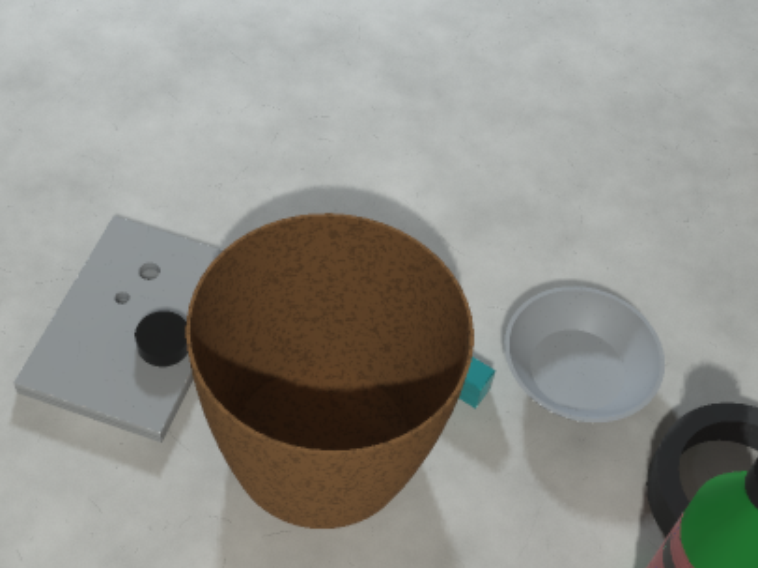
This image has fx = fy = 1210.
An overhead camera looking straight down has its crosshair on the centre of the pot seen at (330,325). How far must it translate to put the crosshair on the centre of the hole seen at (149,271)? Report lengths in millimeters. 159
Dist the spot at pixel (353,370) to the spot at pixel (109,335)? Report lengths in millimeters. 151
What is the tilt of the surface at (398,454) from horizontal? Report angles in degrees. 86
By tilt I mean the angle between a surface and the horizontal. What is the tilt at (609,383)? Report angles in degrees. 0
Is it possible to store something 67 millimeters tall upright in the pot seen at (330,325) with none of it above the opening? Yes.
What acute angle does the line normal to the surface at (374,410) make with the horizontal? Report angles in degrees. 90
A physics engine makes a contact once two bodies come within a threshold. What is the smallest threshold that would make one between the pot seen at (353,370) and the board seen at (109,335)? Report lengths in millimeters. 31
